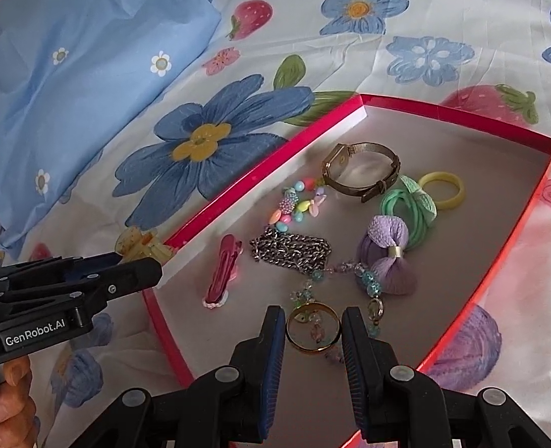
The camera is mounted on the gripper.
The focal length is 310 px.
<question>From this vantage point, how far off is the purple bow at <387, 262>?</question>
<answer>0.166 m</answer>
<question>Is the spot at <506, 287> less than 0.06 m from the camera?</question>
<answer>No</answer>
<question>Identify the one closer to the camera: the shallow red box at <451, 280> or the watch at <362, 174>.</question>
<answer>The shallow red box</answer>
